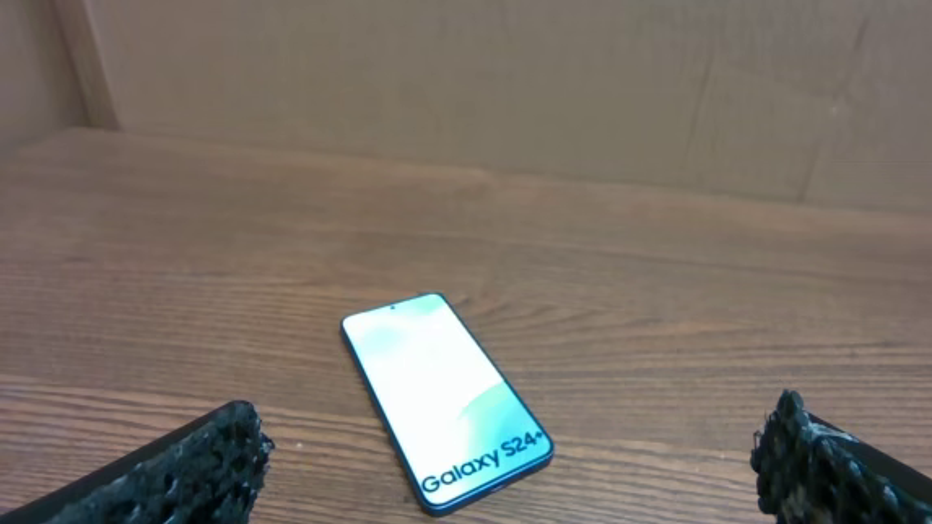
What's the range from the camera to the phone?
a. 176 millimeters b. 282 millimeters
b
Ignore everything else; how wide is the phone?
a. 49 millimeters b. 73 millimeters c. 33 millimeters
b
